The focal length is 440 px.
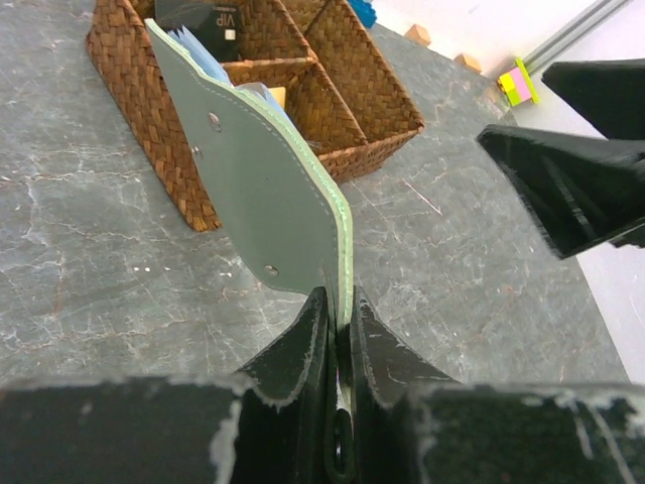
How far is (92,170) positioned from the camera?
1.046 feet

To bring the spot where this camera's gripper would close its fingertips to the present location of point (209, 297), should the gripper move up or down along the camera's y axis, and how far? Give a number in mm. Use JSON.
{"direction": "down", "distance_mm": 22}

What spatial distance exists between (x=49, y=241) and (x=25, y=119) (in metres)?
0.093

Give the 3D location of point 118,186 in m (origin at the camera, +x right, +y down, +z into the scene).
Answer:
(-0.148, -0.041, 0.325)

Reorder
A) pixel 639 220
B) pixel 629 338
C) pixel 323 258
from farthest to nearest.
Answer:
1. pixel 629 338
2. pixel 639 220
3. pixel 323 258

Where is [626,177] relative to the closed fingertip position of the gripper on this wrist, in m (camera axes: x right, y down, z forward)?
(0.127, -0.047, 0.034)

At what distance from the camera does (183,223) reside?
1.121 feet

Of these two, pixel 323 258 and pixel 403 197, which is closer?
pixel 323 258

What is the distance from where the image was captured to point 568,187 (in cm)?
20.7

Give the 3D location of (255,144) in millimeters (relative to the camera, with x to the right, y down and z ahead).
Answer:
(-22, -32, 145)

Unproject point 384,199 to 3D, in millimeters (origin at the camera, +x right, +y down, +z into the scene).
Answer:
(71, -49, 493)

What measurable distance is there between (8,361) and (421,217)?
41.0 cm

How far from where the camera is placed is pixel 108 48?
1.088 ft

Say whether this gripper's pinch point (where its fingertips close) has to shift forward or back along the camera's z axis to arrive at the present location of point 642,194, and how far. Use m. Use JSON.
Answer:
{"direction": "forward", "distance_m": 0.034}

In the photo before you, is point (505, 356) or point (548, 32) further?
point (548, 32)

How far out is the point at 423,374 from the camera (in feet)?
0.249

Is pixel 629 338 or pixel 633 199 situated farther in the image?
pixel 629 338

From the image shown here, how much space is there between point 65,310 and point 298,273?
18.2 centimetres

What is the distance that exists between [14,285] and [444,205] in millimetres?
457

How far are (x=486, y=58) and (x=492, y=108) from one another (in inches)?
4.54

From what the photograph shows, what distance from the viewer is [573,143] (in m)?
0.200

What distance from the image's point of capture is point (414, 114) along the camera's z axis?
460mm

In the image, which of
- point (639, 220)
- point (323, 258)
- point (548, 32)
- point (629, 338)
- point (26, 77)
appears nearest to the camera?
point (323, 258)

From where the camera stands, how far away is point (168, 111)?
30.3 cm

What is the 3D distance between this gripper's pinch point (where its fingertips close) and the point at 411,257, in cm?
34.1

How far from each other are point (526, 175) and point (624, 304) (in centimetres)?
63.2

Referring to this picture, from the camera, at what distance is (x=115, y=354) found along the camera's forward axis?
0.278 meters
